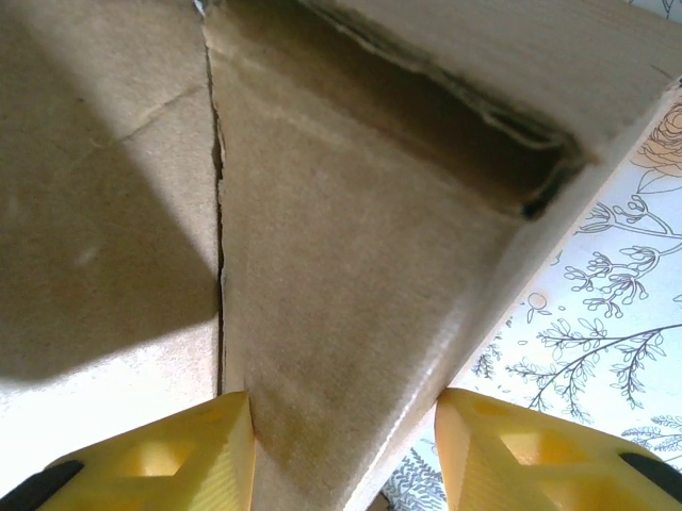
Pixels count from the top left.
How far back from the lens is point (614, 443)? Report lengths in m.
The depth is 0.067 m.
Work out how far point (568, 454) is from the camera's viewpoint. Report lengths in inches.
2.7 in.
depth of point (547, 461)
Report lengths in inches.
2.9 in, roughly.
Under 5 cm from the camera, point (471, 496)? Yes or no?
No.
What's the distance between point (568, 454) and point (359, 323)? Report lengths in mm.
Just about 42 mm.
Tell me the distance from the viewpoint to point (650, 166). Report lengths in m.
Close to 0.155 m.
